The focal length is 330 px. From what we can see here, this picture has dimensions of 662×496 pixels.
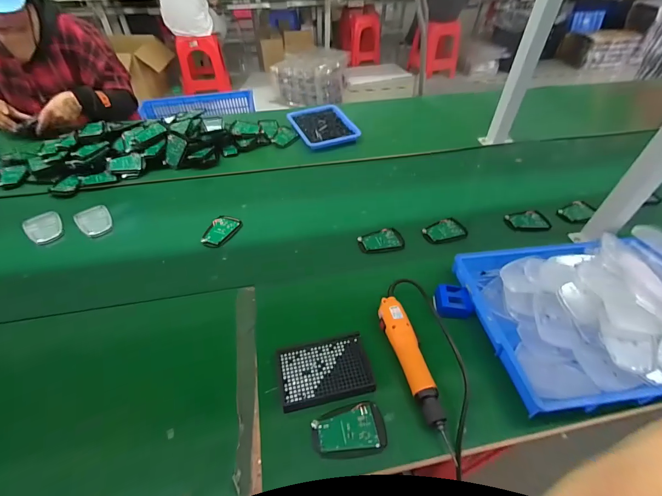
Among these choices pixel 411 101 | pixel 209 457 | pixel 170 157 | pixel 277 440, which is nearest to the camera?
pixel 277 440

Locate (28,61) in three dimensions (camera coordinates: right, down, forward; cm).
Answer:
(-99.0, -61.0, 107.5)

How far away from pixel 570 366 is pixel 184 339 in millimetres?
615

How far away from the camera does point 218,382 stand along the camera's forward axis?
60.9cm

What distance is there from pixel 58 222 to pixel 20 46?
0.72 metres

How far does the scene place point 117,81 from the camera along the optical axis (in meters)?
1.17

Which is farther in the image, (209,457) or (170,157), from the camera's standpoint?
(170,157)

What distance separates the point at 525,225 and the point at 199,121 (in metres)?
0.93

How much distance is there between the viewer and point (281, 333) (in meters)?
0.69

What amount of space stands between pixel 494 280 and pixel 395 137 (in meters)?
1.45

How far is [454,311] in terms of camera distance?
566 millimetres

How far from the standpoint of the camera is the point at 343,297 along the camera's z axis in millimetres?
740

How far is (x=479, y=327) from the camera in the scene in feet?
1.84

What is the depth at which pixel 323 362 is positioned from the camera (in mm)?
506

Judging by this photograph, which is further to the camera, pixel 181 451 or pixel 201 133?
pixel 201 133

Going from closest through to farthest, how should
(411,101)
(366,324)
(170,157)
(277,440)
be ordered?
(277,440)
(366,324)
(170,157)
(411,101)

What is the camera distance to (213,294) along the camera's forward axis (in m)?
0.62

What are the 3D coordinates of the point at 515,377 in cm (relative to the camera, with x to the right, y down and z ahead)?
(26.6, 18.7, 47.4)

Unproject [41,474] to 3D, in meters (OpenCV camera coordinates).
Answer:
(-0.383, 0.301, 0.435)

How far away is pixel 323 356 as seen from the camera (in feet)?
1.69

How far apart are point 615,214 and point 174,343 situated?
34.22 inches

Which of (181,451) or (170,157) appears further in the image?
(170,157)

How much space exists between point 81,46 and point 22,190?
0.54m
